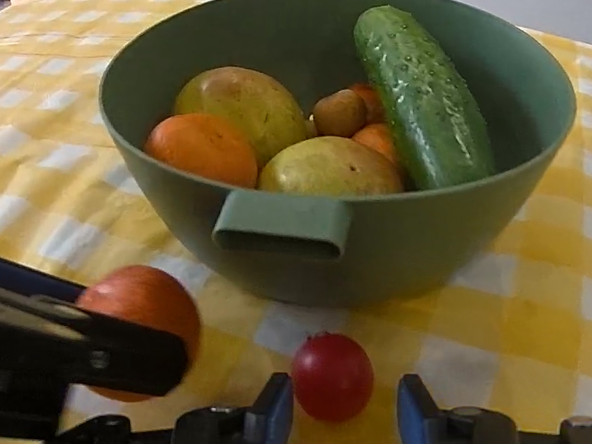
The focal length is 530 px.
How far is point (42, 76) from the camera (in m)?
0.37
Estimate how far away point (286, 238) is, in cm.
13.0
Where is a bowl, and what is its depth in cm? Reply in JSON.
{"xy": [305, 249], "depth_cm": 13.0}
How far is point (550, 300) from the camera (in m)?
0.22
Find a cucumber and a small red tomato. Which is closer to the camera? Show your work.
Cucumber: pixel (433, 117), depth ≈ 19.1 cm
Small red tomato: pixel (333, 373), depth ≈ 16.8 cm
Depths: 16.8 < 19.1
Answer: small red tomato
